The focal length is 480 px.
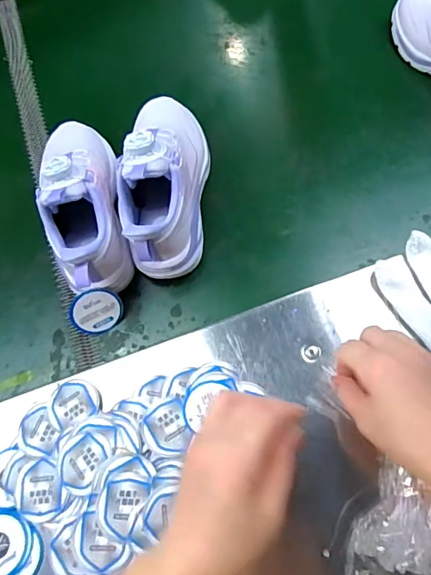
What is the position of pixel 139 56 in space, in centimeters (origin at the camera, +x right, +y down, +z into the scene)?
(-9.7, -29.4, 60.1)

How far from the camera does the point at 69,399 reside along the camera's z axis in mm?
436

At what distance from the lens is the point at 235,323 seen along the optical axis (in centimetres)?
44.6

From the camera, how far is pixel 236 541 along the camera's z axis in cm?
28.2

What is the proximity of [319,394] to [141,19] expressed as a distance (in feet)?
1.711

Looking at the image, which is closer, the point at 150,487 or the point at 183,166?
the point at 150,487

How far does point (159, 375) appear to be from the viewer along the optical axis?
43.4 centimetres

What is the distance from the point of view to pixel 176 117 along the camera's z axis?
0.506 m

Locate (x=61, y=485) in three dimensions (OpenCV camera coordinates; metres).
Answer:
(-0.127, 0.163, 0.404)

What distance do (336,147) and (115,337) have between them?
311mm

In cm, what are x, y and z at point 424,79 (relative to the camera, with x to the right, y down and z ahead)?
(24.3, -24.2, 54.9)

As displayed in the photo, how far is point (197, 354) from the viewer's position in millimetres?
438

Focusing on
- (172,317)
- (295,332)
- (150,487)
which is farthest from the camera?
(172,317)

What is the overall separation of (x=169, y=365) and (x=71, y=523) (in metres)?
0.146

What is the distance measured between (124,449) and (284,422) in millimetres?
162

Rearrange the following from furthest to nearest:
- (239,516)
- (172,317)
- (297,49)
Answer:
(297,49), (172,317), (239,516)

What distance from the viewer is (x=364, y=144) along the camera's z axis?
0.516 metres

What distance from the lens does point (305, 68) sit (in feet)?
1.838

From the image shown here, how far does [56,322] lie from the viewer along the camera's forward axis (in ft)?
1.614

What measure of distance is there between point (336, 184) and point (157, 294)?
22.0 centimetres

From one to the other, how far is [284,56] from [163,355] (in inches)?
15.31

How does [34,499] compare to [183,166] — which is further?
[183,166]

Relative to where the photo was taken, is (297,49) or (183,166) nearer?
(183,166)
